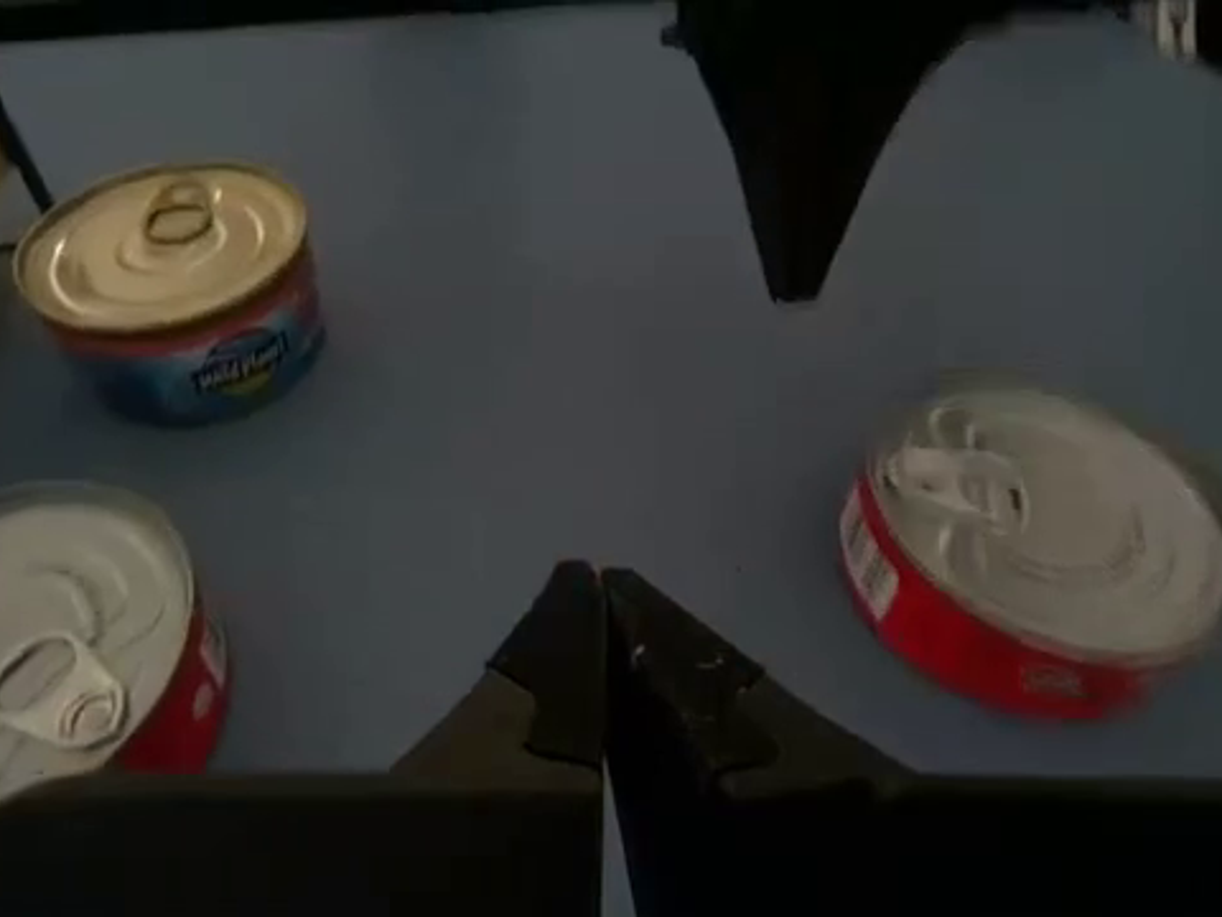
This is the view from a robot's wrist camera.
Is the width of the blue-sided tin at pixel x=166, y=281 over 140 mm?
No
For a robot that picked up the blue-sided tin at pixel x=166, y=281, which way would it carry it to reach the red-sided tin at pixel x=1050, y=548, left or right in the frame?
right
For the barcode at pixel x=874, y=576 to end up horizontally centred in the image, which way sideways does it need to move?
left
